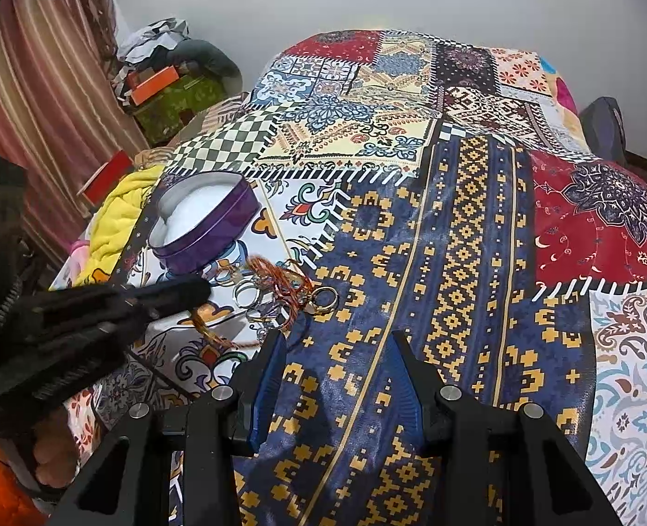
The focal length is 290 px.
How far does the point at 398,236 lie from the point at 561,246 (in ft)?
0.393

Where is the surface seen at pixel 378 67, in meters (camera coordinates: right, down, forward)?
(0.121, -0.443, 0.529)

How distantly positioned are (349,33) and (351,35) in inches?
0.83

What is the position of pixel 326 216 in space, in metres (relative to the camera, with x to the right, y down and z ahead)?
(0.002, -0.037, 0.226)

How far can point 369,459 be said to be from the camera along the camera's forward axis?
113 millimetres

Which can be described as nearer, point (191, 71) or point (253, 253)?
point (253, 253)

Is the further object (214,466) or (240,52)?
(240,52)

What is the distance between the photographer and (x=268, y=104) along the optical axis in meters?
0.510

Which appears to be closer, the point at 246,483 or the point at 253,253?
the point at 246,483

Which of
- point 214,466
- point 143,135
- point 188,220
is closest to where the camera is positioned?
point 214,466

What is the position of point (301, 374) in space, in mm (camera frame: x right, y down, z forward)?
(-12, 61, 150)

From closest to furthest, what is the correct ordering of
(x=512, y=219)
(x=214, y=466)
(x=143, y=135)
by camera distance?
(x=214, y=466) < (x=512, y=219) < (x=143, y=135)

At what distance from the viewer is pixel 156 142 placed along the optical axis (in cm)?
149.9

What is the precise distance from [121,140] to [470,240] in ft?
6.470

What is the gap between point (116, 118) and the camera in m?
1.270

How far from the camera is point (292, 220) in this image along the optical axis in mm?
234

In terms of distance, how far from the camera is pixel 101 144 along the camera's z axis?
1.272 m

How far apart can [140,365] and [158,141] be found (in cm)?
181.8

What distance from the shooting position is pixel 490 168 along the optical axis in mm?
191

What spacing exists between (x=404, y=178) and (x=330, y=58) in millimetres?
547

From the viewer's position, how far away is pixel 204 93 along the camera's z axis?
1.380 m

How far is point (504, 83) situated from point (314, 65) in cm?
43.0

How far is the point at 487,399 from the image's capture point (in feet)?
0.366
